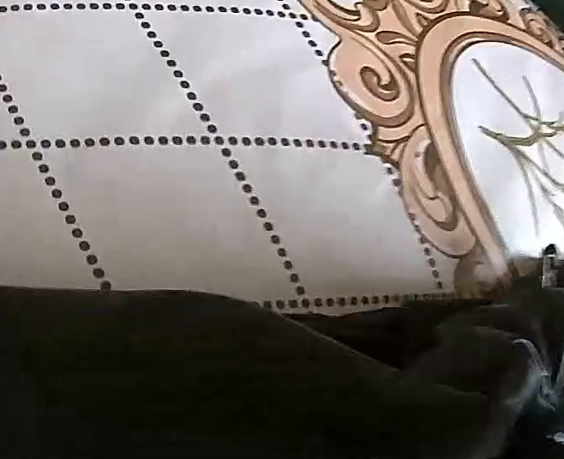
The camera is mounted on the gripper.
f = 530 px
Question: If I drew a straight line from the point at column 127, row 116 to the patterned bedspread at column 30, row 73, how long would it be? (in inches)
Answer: 1.6

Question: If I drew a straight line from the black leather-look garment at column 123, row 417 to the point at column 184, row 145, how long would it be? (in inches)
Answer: 3.9

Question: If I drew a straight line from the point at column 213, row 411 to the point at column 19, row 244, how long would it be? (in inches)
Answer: 3.3

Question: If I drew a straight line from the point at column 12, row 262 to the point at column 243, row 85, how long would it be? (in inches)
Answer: 4.4

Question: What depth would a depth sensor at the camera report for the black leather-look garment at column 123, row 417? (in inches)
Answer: 5.5

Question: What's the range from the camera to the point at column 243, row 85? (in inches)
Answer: 8.1

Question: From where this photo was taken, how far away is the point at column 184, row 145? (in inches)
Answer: 7.5

